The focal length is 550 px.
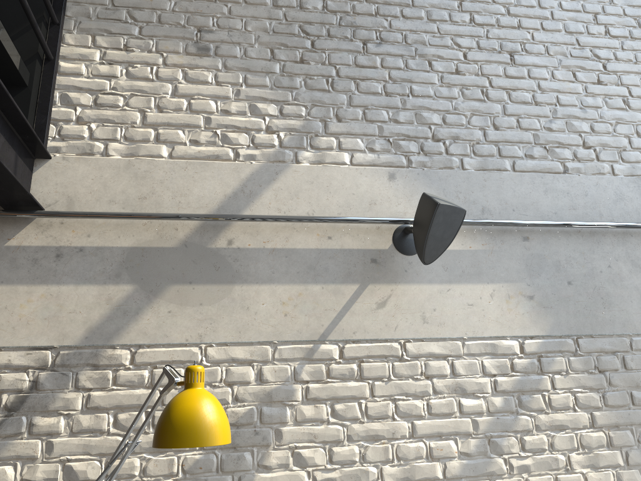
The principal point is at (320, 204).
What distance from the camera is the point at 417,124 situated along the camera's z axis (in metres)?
2.70

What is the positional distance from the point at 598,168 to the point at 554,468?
4.74 feet

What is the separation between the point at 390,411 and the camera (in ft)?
7.28

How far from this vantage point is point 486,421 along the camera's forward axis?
2.28m

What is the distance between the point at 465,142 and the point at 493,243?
52cm

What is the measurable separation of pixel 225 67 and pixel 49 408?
1.60 metres

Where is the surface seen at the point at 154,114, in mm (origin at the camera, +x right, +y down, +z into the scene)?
(-734, -397, 2456)

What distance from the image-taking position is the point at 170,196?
2347 mm

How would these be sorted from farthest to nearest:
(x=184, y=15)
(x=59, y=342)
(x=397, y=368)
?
(x=184, y=15) → (x=397, y=368) → (x=59, y=342)

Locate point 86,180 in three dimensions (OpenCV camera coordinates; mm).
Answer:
(-973, -99, 2305)

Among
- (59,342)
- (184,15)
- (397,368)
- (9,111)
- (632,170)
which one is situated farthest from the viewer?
(632,170)

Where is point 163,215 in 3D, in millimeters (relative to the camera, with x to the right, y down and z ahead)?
(-640, 43, 2261)

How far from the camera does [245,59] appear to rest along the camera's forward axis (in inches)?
104

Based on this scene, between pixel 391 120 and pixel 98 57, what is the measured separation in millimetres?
1383

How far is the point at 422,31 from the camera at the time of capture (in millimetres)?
2883

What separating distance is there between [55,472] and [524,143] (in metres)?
2.46

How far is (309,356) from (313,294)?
0.25m

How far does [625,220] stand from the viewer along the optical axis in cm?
272

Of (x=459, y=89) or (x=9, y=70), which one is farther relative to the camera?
(x=459, y=89)

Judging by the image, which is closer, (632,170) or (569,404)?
(569,404)

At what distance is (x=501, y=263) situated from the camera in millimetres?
2523

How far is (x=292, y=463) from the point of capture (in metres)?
2.10

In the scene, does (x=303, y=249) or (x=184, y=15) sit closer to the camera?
(x=303, y=249)
